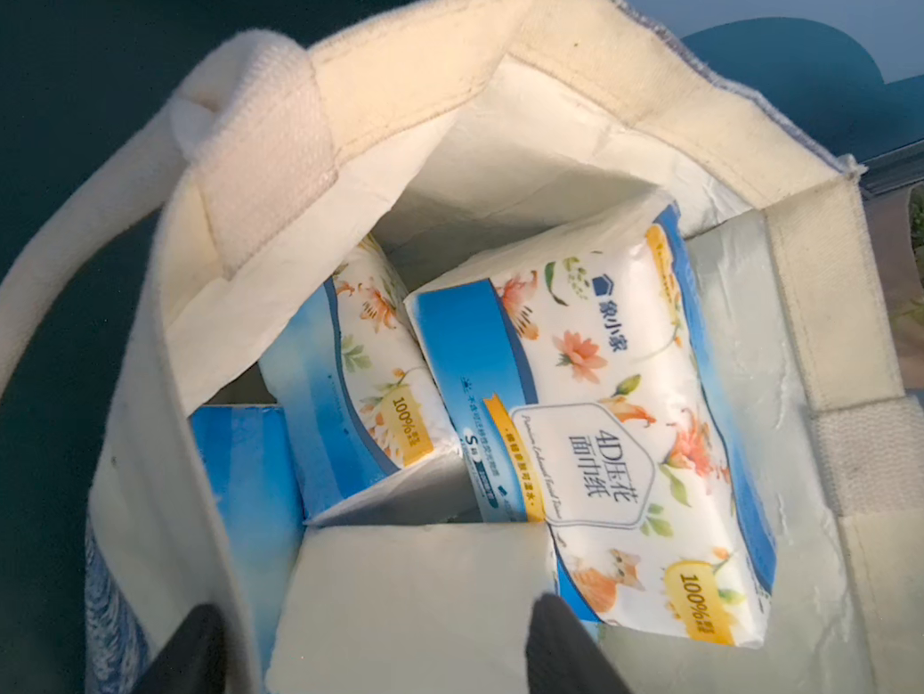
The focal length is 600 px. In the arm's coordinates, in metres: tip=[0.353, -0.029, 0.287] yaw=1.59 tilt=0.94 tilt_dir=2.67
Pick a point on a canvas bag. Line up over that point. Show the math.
Canvas bag: at (393, 102)
Where the gripper would land: (105, 518)
Gap right in the image ≈ 0.016 m
Gap up in the image ≈ 0.101 m
Image right, in the arm's axes = (cos(yaw), sin(yaw)) = (cos(1.59), sin(1.59)) = (-0.019, 1.000)
Image up, in the arm's axes = (-sin(yaw), cos(yaw)) = (-1.000, -0.019)
Move = gap right · image right + gap up · image up = 0.016 · (-0.019, 1.000) + 0.101 · (-1.000, -0.019) = (-0.101, 0.014) m
Goal = tip + move = (0.353, -0.029) + (-0.101, 0.014) = (0.252, -0.015) m
Distance to move = √((-0.101)² + 0.014²) = 0.102 m
Lined up before the move (within 0.02 m)? 0.102 ≥ 0.02, so no
